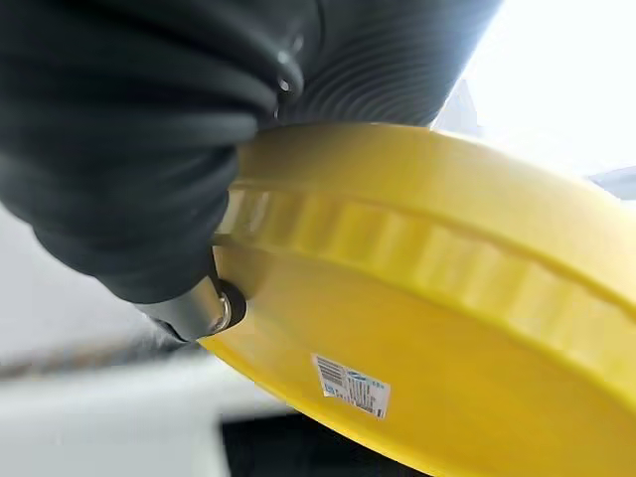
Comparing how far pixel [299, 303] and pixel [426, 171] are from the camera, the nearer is pixel [426, 171].
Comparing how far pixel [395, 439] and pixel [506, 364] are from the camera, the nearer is pixel [506, 364].
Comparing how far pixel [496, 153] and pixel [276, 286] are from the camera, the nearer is pixel [496, 153].
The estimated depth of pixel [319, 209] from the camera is 6.7 centimetres.
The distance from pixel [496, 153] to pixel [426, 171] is 1.9 centimetres.
